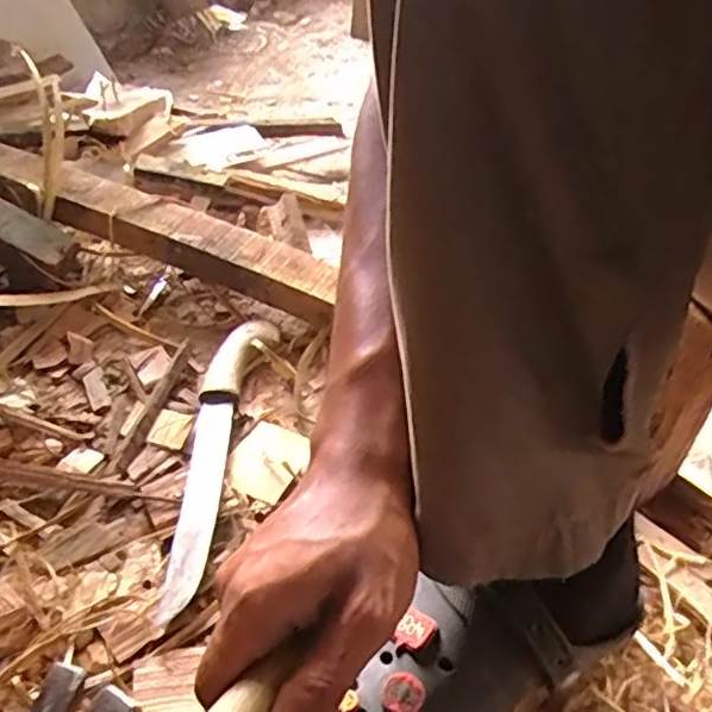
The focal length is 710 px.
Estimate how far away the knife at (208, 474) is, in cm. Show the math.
Edges: (253, 320), (155, 627)
Real size across the line of sight ≈ 29.5 cm
Size in pixels = √((253 - 155)² + (627 - 320)²) = 322 px
Distance = focal length × real size / size in pixels = 710 × 29.5 / 322 = 65.0 cm
